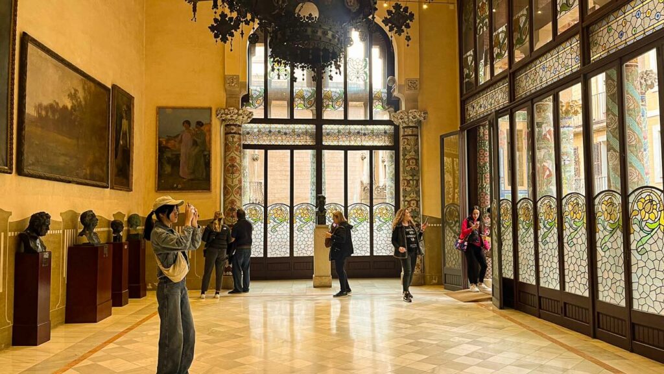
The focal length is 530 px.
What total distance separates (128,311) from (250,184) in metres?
4.00

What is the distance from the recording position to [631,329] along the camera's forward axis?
5.51 m

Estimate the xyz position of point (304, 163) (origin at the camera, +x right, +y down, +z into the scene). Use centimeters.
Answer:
(-60, -52, 1155)

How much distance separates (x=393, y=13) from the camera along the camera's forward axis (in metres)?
4.81

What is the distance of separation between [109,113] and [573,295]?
7.53 meters

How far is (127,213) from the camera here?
9.78 metres

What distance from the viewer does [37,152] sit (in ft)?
21.4

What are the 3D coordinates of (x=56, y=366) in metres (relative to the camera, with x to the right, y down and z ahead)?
(-2.67, 1.74, 5.12)

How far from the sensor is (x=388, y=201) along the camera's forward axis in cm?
1158

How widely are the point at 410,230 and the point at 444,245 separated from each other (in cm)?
195

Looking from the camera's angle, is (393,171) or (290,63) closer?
(290,63)

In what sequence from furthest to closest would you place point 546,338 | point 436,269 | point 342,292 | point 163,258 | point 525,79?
point 436,269 → point 342,292 → point 525,79 → point 546,338 → point 163,258

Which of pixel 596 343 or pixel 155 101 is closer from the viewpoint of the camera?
pixel 596 343

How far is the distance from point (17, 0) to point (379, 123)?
728 cm

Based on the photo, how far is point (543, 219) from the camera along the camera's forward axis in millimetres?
7266

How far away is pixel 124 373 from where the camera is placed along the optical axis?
4852 mm

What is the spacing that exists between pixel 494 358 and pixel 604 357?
1117 mm

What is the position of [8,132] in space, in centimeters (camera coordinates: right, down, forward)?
(-363, -61, 593)

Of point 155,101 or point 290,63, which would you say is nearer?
point 290,63

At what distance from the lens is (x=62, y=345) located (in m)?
5.99

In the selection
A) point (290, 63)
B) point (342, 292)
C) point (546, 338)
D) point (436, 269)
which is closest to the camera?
point (290, 63)

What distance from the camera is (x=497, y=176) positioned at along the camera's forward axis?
27.5 ft

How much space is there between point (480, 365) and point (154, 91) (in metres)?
8.48
